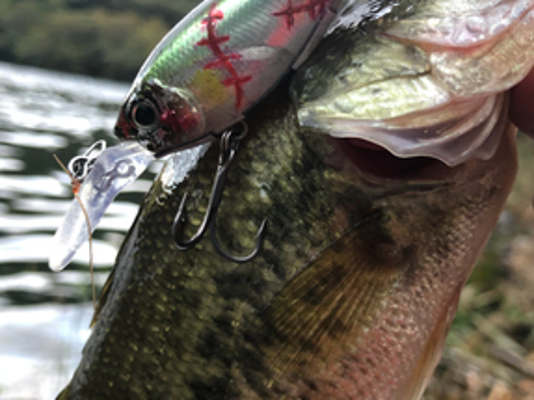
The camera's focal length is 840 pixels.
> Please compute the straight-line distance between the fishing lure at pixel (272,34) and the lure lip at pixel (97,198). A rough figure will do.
0.04 m
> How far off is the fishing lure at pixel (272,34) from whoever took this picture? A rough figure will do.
0.13 m
